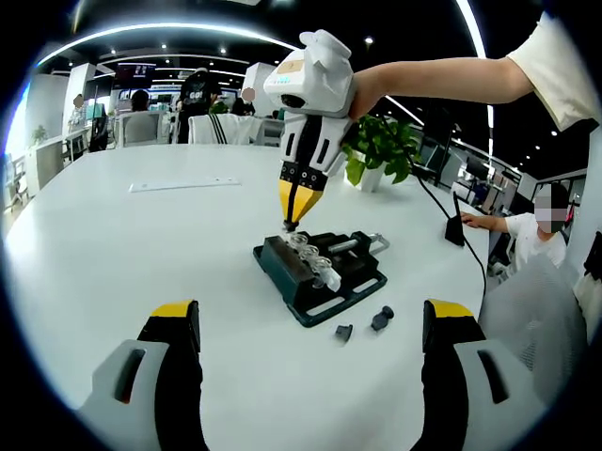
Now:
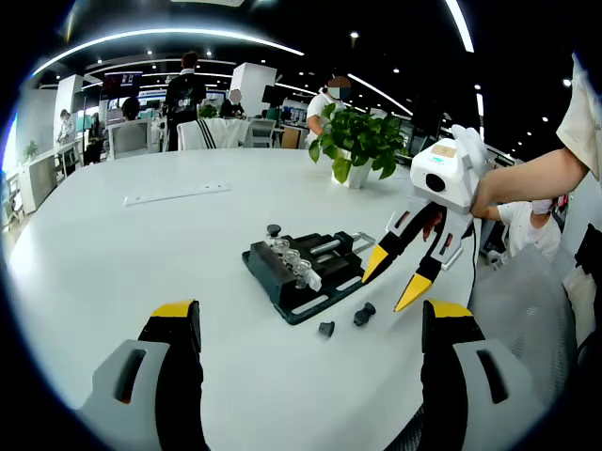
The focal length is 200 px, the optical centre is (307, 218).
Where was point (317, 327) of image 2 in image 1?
[334, 330]
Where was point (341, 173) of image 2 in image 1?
[355, 175]
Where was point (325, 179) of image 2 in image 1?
[338, 181]
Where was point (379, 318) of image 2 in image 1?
[396, 323]
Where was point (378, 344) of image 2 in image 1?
[396, 350]
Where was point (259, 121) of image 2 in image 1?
[270, 121]
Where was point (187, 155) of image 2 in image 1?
[197, 148]
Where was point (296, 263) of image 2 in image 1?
[315, 260]
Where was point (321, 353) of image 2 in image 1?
[335, 356]
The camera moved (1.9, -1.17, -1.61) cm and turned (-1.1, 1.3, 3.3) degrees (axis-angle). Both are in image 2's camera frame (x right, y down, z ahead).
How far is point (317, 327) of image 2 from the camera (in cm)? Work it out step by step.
In image 1: (334, 330)
Lens distortion: too large to triangulate
Depth by eye ≈ 21.1 cm
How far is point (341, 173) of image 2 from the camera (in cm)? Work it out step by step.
In image 1: (355, 175)
Lens distortion: small
With the camera's turn undone = (355, 175) rotated by (1.1, -1.3, -3.3) degrees = (348, 169)
Parallax in x = 348 − 341 = 7 px, too small to triangulate
Depth by eye ≈ 70.3 cm
